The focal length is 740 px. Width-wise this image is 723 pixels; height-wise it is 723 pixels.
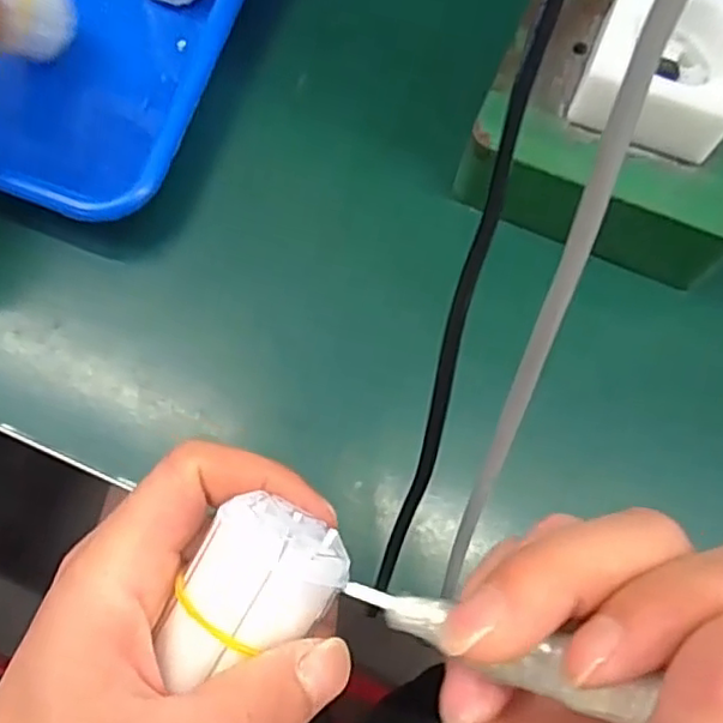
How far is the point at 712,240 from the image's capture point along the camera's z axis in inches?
13.33

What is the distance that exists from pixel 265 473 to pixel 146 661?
0.201 feet

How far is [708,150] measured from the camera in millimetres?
331

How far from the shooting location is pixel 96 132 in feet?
1.39

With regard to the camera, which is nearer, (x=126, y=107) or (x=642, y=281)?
(x=642, y=281)

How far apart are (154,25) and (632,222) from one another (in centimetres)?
27.6

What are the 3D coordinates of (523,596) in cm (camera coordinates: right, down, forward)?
(3.4, 5.0, 15.3)

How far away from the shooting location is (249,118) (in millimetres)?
393

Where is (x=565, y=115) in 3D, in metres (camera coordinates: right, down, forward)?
(0.086, -0.103, 0.350)

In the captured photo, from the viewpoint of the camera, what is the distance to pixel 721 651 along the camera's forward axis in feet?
0.45

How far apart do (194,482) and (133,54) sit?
0.32 meters

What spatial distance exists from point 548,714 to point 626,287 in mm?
229

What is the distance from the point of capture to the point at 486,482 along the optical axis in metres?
0.24

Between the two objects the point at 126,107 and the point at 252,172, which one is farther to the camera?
the point at 126,107

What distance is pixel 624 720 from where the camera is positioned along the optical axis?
0.15 metres

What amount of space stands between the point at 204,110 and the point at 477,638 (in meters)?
0.32

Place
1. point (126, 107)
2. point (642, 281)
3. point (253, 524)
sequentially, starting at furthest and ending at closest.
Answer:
point (126, 107) → point (642, 281) → point (253, 524)

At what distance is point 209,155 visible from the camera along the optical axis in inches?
15.15

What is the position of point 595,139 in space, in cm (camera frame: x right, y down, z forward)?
(9.8, -9.1, 34.5)

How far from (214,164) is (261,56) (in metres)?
0.06

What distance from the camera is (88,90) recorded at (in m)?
0.42

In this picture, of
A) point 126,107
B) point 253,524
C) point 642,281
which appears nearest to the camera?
point 253,524
